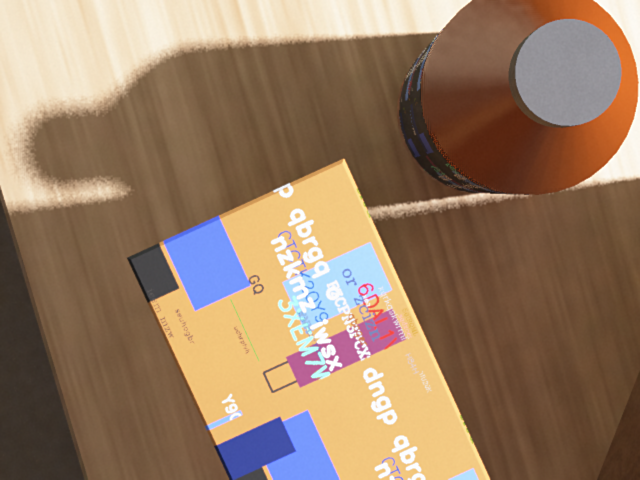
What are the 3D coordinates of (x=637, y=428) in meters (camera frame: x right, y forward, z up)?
(0.130, 0.572, -0.077)

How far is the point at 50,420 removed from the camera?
1360 mm

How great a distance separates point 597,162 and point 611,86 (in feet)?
0.197

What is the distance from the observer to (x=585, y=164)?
44.5 centimetres

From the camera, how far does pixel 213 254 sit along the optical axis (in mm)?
308

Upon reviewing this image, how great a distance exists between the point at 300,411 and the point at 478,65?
159mm

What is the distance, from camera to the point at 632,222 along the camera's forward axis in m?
0.598

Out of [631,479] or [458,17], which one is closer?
[458,17]

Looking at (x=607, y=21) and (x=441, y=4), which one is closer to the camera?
(x=607, y=21)

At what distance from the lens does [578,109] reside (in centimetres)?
39.2

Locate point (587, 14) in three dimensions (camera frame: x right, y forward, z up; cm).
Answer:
(8.4, 43.8, 7.1)

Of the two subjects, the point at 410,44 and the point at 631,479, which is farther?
the point at 410,44

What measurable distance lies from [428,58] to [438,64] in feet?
0.047

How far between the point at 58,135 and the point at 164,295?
11.83 inches

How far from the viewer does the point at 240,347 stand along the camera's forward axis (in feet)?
1.015

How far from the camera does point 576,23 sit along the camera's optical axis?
0.391 metres

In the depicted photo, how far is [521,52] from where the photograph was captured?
391mm
